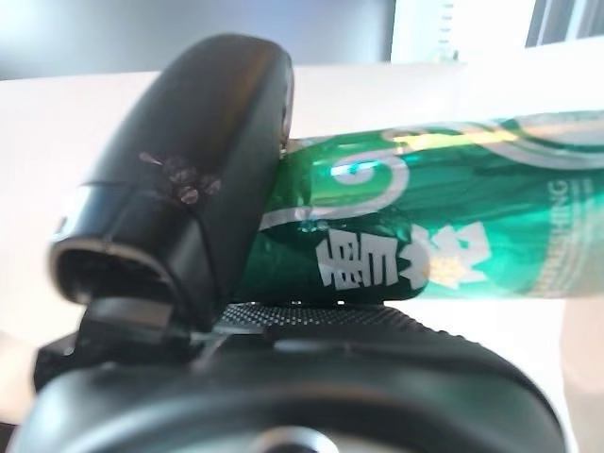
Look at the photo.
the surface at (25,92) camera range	0.283 m
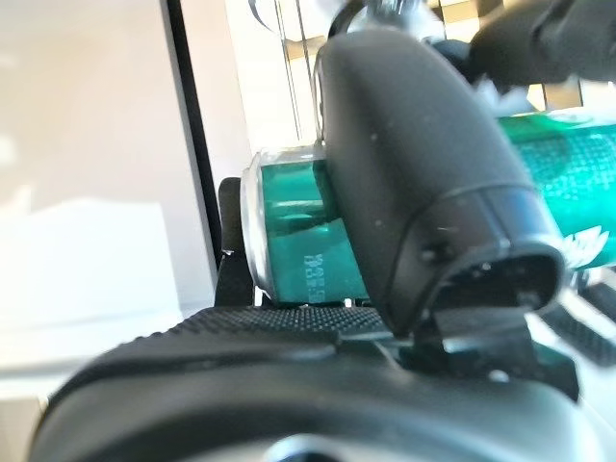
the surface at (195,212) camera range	0.277 m
